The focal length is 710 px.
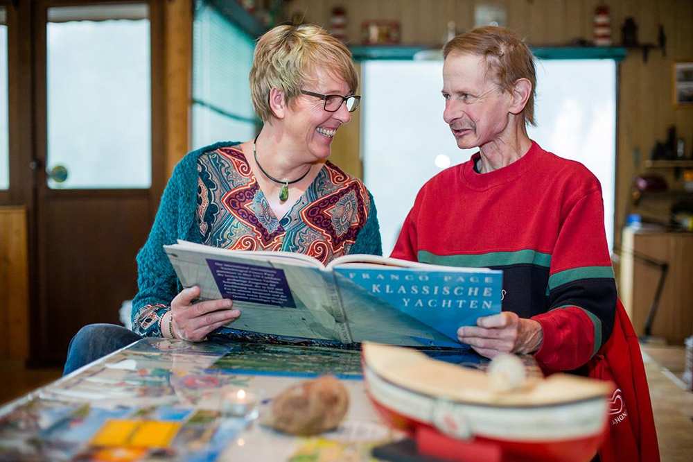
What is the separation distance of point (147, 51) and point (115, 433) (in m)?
3.74

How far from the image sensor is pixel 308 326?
1.26m

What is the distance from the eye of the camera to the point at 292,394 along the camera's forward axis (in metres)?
0.80

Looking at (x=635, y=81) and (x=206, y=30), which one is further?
(x=635, y=81)

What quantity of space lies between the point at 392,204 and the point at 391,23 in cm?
168

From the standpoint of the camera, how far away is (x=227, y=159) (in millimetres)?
1644

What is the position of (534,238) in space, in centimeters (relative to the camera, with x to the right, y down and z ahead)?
(37, 2, 140)

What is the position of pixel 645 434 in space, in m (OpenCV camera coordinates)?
(0.57, 0.39, 1.34)

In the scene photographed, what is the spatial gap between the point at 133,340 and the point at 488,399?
95 centimetres

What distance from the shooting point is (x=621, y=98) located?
634 cm

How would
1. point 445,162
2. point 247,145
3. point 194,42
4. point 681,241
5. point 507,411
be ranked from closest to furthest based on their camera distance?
point 507,411 → point 247,145 → point 194,42 → point 681,241 → point 445,162

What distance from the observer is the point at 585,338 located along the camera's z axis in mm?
1243

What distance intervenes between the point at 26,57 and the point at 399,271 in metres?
3.84

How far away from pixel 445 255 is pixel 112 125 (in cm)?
325

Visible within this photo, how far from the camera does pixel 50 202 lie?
4223mm

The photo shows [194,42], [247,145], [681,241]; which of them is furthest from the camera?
[681,241]

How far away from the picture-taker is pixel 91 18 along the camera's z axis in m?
4.23

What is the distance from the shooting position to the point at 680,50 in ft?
20.6

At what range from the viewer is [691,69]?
623cm

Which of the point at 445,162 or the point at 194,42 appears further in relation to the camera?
the point at 445,162

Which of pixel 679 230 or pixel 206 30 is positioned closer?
pixel 206 30

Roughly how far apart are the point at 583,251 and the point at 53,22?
3.82 meters

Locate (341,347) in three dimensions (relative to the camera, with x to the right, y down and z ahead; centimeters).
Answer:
(-1, 22, 136)
